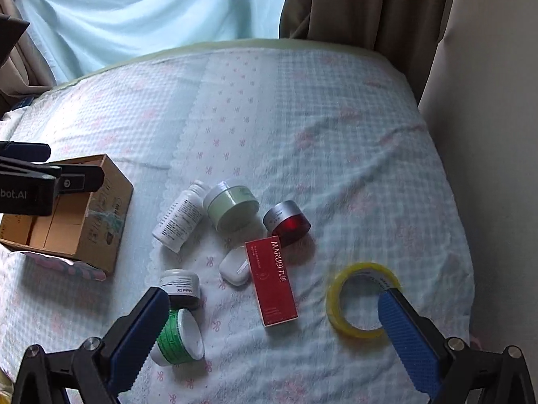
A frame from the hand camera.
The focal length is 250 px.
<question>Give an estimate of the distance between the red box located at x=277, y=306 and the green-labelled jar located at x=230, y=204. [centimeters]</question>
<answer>13.0</answer>
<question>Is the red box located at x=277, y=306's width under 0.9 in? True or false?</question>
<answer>false</answer>
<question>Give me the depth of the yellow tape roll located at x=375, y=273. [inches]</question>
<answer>11.5</answer>
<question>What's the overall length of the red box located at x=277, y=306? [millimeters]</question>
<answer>99</answer>
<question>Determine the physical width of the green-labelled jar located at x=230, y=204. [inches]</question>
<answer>2.5</answer>
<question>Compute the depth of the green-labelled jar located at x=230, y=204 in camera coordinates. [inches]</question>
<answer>11.4</answer>
